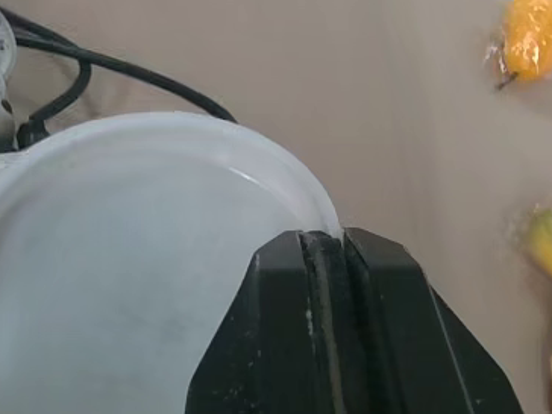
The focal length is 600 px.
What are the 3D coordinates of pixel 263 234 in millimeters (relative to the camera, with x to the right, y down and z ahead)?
(-2, 5, 110)

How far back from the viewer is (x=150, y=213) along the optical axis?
4.17 inches

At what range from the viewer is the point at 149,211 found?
0.106m

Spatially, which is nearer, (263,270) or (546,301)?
(263,270)

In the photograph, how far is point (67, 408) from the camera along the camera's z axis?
9.4cm

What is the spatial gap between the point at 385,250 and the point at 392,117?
1.087 feet

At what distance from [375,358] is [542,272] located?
0.378 m

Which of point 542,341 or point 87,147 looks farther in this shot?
point 542,341

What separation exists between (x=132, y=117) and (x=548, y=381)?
1.111ft

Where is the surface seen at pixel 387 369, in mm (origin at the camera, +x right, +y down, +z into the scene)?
(12, 17, 64)

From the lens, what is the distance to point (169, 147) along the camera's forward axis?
107 millimetres

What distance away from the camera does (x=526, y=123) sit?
0.484 meters

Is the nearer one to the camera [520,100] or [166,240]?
[166,240]

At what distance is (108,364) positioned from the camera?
0.099 metres

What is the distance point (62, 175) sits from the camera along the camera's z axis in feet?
0.325

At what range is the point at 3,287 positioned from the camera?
0.307 ft

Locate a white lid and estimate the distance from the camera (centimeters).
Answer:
[90, 329], 9.9 centimeters

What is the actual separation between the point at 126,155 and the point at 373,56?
350 millimetres
